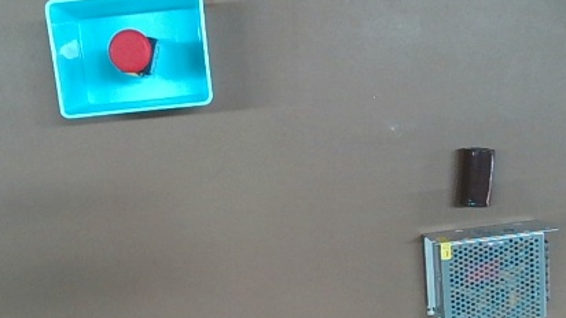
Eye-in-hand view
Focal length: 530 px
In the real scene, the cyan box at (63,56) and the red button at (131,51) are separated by 7.4 centimetres, point to point.
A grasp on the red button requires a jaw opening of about 4.1 centimetres.
